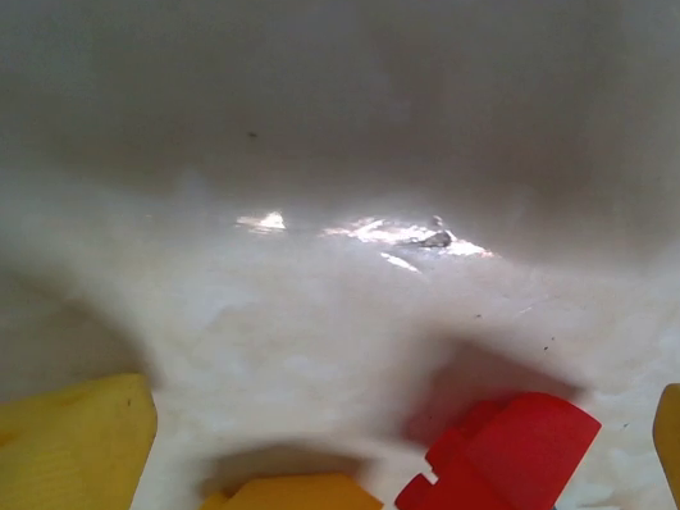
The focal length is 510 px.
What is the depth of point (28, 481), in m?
0.064
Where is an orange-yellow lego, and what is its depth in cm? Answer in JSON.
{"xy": [288, 501], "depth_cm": 11.5}
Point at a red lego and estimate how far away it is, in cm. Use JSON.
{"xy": [502, 463], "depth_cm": 10.1}
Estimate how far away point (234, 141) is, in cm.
7.9
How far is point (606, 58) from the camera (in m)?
0.086
